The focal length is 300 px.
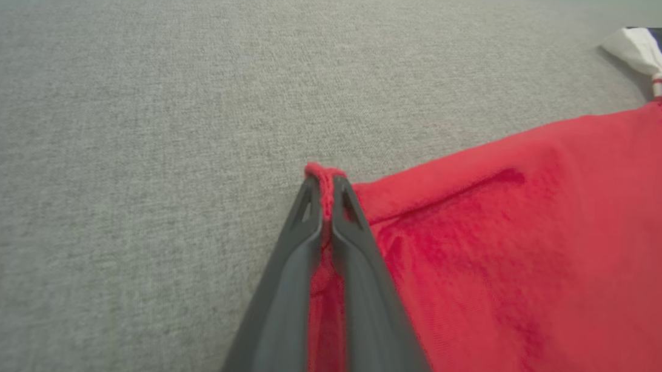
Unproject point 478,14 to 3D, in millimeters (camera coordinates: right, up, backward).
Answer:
(123, 143, -241)

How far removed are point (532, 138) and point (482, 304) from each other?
0.088 meters

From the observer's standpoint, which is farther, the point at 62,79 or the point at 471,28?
the point at 471,28

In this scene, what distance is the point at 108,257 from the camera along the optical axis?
0.292 feet

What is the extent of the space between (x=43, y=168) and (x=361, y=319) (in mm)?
123

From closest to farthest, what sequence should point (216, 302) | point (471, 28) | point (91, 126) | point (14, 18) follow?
point (216, 302) < point (91, 126) < point (14, 18) < point (471, 28)

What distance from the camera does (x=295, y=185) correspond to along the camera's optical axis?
0.373 ft

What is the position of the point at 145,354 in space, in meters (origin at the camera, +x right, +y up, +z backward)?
(-0.051, -0.046, -0.078)

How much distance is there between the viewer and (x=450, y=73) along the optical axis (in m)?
0.174

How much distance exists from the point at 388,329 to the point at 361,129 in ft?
0.304

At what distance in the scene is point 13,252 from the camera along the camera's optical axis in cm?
8.5

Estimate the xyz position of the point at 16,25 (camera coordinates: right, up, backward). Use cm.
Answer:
(-17.7, 9.0, -14.4)

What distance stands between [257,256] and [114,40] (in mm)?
144

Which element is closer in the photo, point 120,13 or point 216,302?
point 216,302

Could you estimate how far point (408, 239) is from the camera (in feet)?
0.371

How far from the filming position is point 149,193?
102 millimetres

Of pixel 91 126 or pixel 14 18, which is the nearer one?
pixel 91 126

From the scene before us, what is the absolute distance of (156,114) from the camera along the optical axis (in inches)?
4.77

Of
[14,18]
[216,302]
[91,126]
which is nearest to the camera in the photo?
[216,302]

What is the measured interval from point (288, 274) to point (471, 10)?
273 mm

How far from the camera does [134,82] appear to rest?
0.130 metres

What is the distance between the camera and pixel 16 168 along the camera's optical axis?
0.099 metres
